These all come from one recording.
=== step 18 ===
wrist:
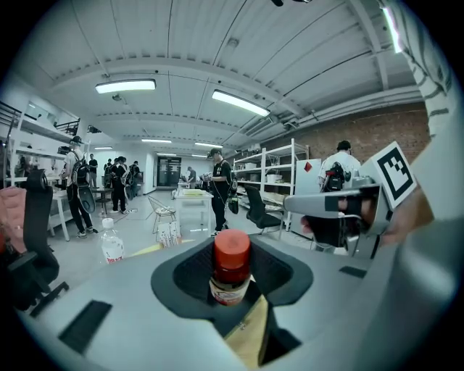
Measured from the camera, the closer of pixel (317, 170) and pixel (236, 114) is pixel (317, 170).
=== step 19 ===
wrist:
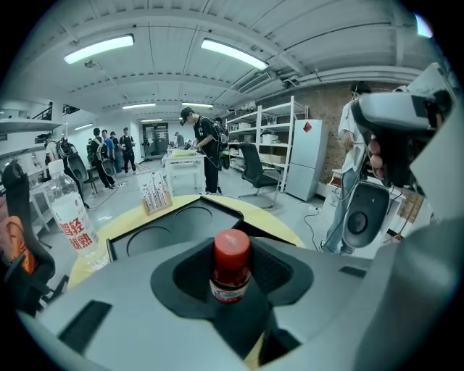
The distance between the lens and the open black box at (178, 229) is nineteen centimetres.
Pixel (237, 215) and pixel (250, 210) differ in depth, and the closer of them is pixel (237, 215).
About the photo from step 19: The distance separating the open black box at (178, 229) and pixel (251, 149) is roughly one hundred thirty-three centimetres.
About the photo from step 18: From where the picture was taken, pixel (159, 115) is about two hundred fifty-two centimetres away.
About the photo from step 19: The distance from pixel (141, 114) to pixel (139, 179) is six hundred fifty-four centimetres.
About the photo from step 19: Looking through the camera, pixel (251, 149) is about one hundred thirty-five centimetres away.
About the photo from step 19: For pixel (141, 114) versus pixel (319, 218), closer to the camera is pixel (319, 218).
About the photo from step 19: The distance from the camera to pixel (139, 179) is twenty-nine centimetres.
